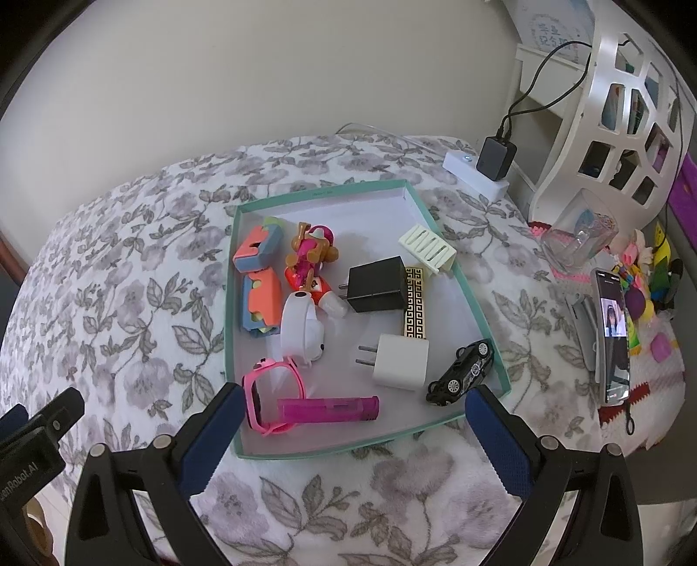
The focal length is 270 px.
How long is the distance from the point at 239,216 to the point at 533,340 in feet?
1.23

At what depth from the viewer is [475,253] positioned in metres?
0.30

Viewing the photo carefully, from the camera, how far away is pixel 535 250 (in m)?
0.31

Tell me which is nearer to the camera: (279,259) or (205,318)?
(205,318)

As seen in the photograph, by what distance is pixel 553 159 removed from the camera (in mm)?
311

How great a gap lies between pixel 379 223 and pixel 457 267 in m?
0.12

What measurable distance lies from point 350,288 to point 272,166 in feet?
1.01

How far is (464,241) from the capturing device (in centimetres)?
31.0

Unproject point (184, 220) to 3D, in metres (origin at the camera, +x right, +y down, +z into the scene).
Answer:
(-0.261, -0.135, 0.341)

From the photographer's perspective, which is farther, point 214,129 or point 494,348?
point 214,129

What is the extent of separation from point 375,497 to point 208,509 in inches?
5.84

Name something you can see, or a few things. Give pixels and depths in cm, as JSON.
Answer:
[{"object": "black toy car", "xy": [461, 368], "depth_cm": 20.6}, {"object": "teal tray", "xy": [323, 190], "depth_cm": 31.8}]

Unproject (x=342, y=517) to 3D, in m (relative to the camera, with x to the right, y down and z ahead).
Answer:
(-0.008, 0.167, 0.165)

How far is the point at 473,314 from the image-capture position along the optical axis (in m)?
0.25

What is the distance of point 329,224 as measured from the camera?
0.32 metres

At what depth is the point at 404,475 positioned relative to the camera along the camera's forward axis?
18.3 cm

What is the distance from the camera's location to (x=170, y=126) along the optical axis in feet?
1.29

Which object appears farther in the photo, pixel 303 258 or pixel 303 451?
pixel 303 258
